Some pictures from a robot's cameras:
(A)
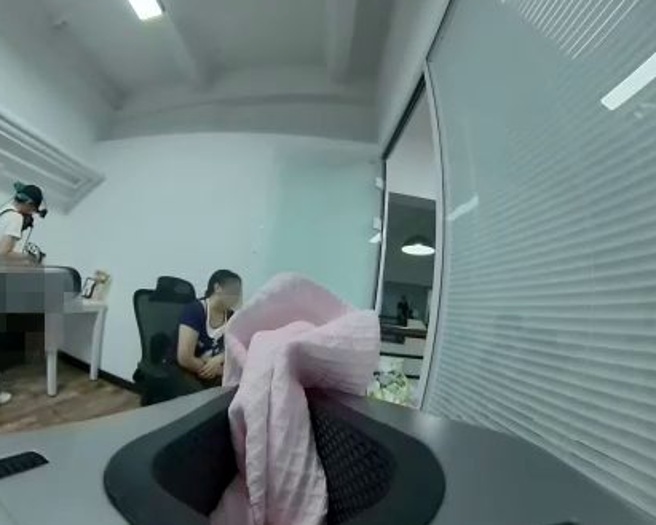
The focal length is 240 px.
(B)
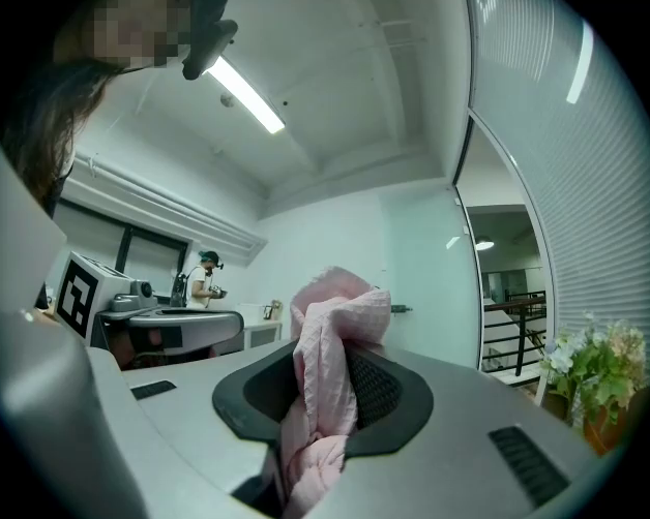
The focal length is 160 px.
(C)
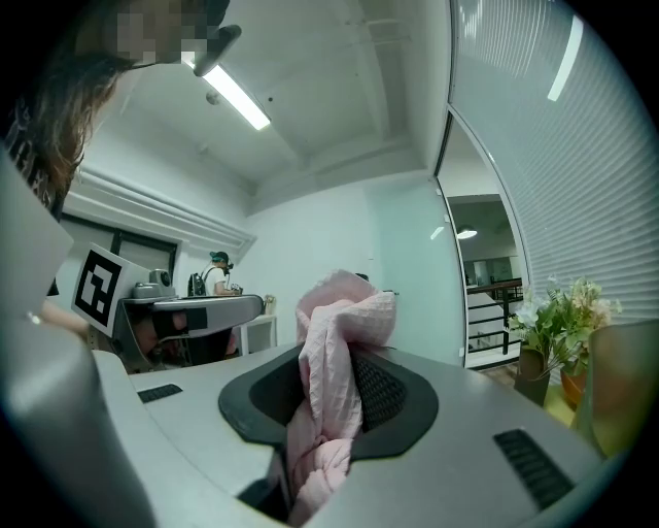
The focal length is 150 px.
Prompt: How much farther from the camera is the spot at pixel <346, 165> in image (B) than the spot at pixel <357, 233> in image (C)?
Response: 0.47 m

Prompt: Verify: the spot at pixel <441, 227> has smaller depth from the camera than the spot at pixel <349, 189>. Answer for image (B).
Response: Yes

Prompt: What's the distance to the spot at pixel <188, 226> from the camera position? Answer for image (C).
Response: 1.86 m

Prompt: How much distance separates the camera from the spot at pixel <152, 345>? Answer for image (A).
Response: 1.24 m

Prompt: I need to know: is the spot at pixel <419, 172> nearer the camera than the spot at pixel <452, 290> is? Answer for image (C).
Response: No

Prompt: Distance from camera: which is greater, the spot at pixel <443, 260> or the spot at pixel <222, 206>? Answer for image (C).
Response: The spot at pixel <222, 206>

